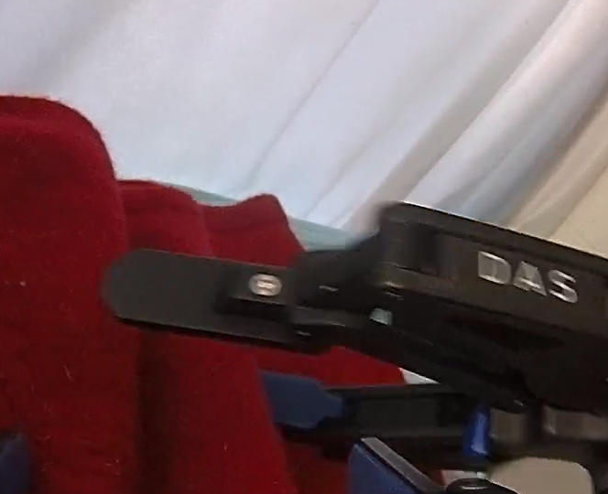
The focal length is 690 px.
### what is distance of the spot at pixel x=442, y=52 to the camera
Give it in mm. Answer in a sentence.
Along the camera's viewing axis, the spot at pixel x=442, y=52 is 550 mm out.

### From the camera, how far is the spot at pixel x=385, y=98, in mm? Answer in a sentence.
Looking through the camera, the spot at pixel x=385, y=98 is about 556 mm away.

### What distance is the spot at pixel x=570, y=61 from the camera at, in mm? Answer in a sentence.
The distance from the camera to the spot at pixel x=570, y=61 comes out to 598 mm.

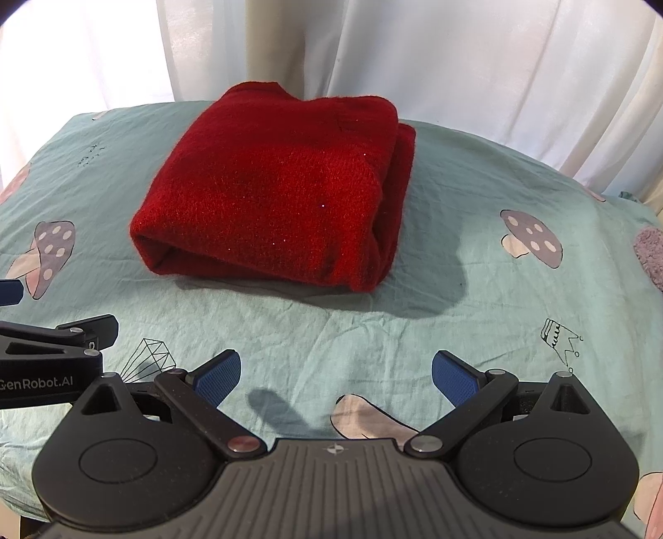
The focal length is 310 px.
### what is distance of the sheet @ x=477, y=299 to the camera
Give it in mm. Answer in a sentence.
Along the camera's viewing axis, the sheet @ x=477, y=299 is 267 mm out.

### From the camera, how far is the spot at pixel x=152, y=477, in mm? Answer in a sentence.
Looking through the camera, the spot at pixel x=152, y=477 is about 42 mm away.

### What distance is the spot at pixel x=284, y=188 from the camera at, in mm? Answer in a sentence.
The distance from the camera to the spot at pixel x=284, y=188 comes out to 204 mm.

